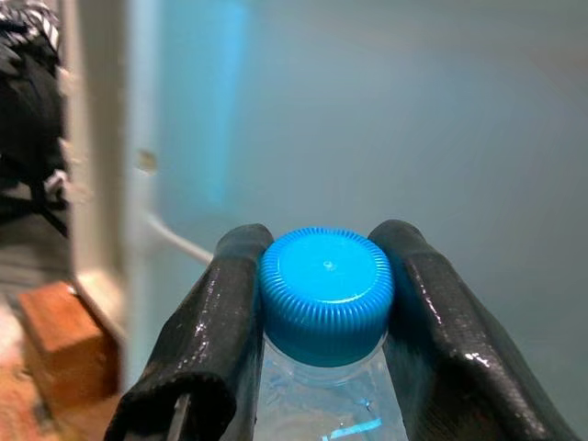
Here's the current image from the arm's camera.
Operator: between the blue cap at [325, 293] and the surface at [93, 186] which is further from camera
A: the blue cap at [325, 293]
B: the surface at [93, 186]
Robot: B
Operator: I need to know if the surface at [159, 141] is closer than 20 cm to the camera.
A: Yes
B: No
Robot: B
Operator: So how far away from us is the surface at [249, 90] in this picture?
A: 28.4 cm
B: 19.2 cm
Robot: A
